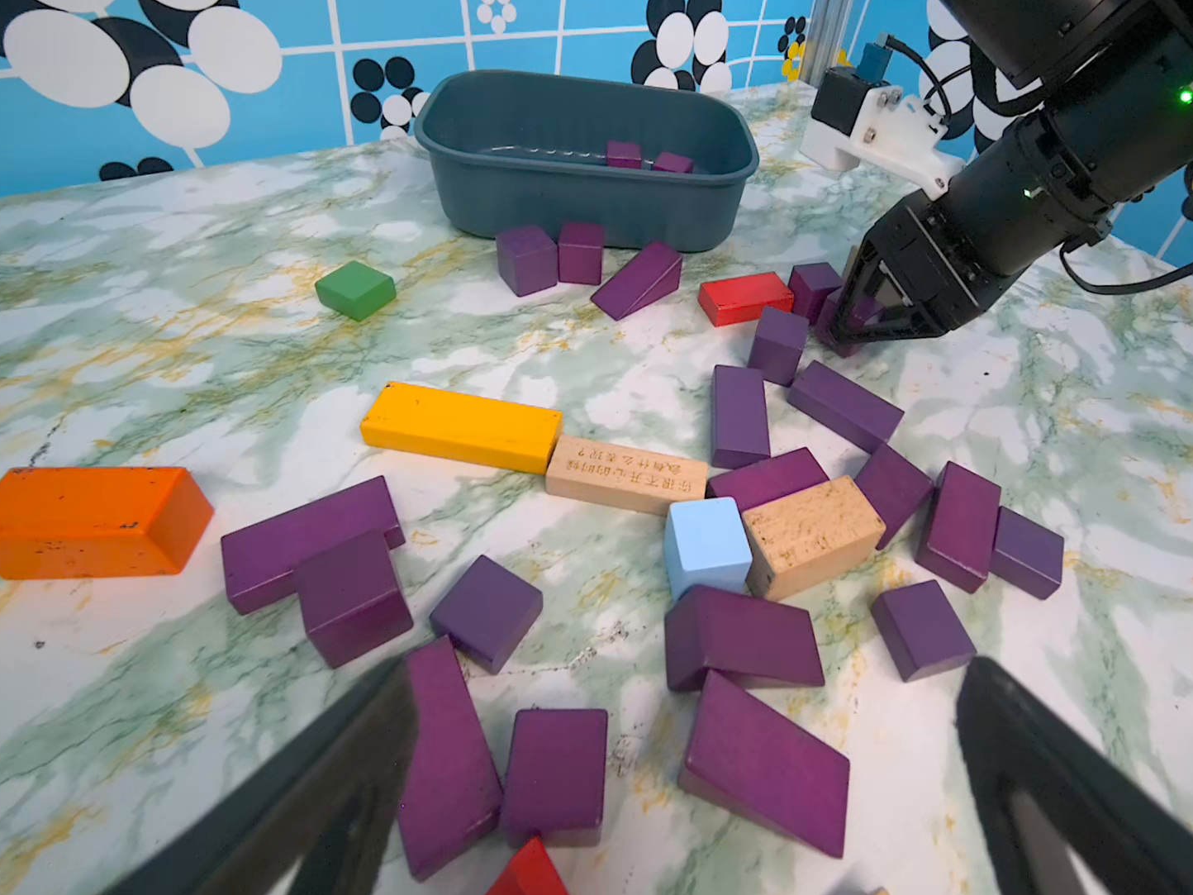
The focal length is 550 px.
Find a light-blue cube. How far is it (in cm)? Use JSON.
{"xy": [706, 538], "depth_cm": 23.0}
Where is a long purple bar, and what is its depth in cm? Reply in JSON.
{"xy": [734, 635], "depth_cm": 21.5}
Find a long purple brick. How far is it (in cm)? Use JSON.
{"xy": [959, 535], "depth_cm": 26.6}
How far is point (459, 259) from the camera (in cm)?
39.2
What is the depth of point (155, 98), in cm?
40.1
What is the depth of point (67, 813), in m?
0.169
